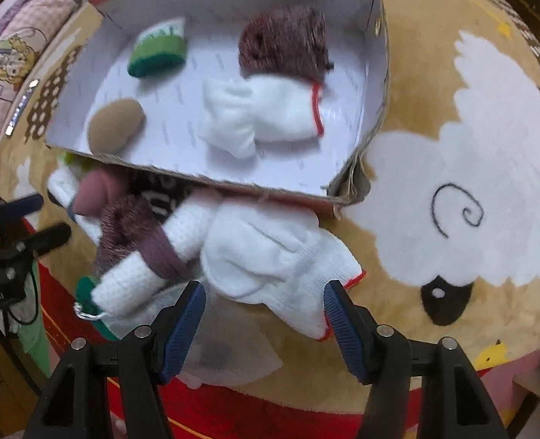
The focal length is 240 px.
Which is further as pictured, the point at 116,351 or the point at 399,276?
the point at 399,276

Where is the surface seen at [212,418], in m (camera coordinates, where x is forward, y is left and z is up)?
(0.160, 0.054, -0.190)

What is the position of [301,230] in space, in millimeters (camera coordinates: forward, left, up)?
(123, -17, -6)

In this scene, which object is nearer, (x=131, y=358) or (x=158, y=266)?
(x=131, y=358)

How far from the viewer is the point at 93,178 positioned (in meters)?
0.138

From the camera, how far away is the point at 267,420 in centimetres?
15.3

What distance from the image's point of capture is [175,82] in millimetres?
170

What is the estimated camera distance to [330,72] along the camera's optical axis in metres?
0.149

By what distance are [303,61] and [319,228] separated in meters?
0.100

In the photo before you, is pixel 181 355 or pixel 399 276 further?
pixel 399 276

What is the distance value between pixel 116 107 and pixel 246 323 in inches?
7.70

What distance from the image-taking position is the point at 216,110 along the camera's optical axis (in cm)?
12.1

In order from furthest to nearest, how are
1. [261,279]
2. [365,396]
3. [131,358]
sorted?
[365,396] > [261,279] > [131,358]

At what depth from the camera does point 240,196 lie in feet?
0.411

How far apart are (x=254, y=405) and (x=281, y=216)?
167 mm

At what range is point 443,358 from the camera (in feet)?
0.174

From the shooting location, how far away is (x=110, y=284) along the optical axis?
0.109 m

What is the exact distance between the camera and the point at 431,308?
128 millimetres

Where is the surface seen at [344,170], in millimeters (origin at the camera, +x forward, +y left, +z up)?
(97, -32, 21)

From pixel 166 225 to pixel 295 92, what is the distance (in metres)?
0.113

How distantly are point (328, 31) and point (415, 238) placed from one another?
179 millimetres

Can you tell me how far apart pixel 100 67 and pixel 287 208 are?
0.273 meters

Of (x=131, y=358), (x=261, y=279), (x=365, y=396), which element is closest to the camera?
(x=131, y=358)
